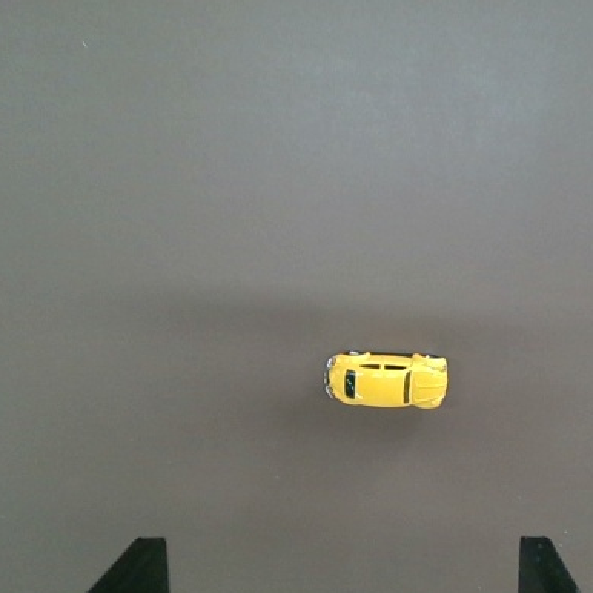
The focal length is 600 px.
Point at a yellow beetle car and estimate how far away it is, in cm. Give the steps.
Position in the image: (358, 378)
Edges: (324, 377), (445, 382)
Span in the image = sqrt((445 - 324)^2 + (382 - 377)^2) = 121 px
Physical span: about 10.9 cm
Distance = focal length * physical span / span in the image = 600 * 10.9 / 121 = 54.0 cm
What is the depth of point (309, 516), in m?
0.584
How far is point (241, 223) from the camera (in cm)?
51.8
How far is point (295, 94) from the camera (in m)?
0.494
